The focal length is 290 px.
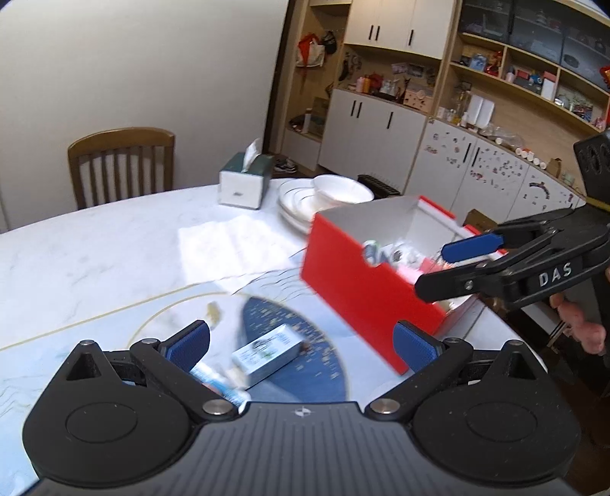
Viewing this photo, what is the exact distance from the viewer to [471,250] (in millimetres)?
211

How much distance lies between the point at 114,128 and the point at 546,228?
4.078 ft

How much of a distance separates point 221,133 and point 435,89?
1580mm

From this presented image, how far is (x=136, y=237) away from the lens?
0.42m

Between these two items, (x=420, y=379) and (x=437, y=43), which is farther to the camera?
(x=437, y=43)

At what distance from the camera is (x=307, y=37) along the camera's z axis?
2381mm

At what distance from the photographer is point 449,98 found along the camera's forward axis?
5.719 ft

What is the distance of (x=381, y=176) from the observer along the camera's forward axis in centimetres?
222.8

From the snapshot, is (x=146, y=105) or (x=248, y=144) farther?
(x=248, y=144)

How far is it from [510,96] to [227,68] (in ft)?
6.34

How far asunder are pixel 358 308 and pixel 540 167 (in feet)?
6.20

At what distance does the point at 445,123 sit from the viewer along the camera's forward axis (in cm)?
168.7

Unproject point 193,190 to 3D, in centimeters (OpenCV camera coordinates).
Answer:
(-24.0, -14.1, 58.7)

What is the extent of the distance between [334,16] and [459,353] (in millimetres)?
3492

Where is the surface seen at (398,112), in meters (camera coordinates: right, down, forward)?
(0.751, -1.102, 1.933)

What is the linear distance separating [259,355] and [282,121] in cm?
313.6

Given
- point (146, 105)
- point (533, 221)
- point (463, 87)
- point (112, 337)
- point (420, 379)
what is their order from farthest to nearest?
1. point (463, 87)
2. point (146, 105)
3. point (112, 337)
4. point (533, 221)
5. point (420, 379)

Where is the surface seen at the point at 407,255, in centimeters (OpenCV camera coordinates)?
(17.4, 0.2, 44.9)

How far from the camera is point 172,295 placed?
1.121 ft

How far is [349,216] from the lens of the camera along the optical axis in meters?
0.41

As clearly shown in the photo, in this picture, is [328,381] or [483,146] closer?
[328,381]

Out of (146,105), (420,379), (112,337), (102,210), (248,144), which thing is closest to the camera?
(420,379)

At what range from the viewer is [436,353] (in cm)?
9.1
